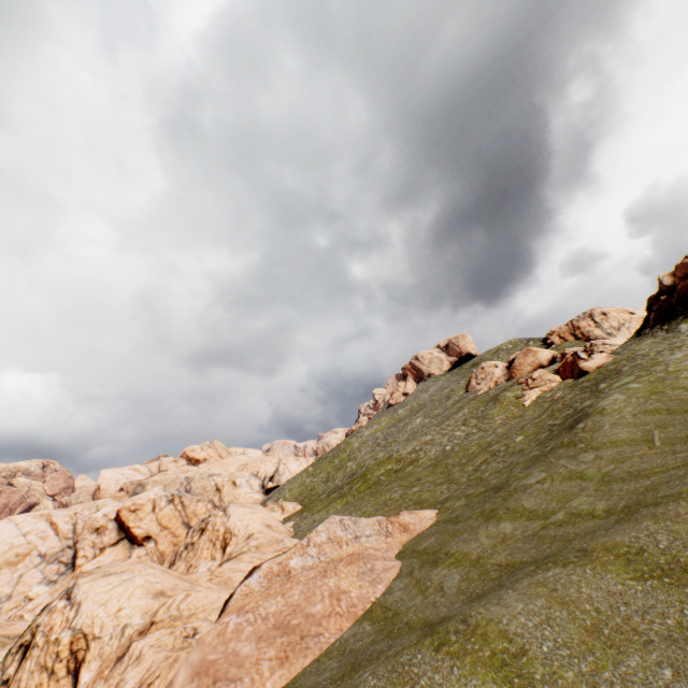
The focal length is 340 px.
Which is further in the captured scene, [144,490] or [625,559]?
[144,490]

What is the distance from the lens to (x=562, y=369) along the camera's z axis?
2210 inches

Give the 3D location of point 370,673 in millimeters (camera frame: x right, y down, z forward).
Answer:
(445, 5571, 5816)

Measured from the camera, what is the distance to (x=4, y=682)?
18609 mm

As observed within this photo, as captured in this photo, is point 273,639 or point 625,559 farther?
point 273,639

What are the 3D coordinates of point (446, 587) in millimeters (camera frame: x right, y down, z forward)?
(2910, 6901, 9750)

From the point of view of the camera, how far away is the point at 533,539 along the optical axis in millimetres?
10344

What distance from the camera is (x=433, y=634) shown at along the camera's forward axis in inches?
245

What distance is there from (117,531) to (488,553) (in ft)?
258

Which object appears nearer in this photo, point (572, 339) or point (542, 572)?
point (542, 572)

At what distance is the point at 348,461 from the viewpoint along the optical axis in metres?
77.9

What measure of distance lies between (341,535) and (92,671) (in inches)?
532

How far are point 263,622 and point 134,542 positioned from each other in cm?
7229

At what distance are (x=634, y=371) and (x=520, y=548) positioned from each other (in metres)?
21.2

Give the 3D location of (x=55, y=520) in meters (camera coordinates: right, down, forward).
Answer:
(-58.63, 35.92, 69.88)

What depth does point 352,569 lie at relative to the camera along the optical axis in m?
13.3

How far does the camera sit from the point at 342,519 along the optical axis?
59.8ft

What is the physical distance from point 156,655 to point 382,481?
36800 mm

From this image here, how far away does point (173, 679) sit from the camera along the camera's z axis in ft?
28.9

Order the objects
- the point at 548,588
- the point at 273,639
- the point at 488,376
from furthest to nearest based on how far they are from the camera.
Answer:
the point at 488,376 → the point at 273,639 → the point at 548,588

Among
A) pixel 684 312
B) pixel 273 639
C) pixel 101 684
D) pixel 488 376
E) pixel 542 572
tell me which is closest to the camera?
pixel 542 572

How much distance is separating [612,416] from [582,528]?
11.3 m

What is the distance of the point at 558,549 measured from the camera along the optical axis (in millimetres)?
8336
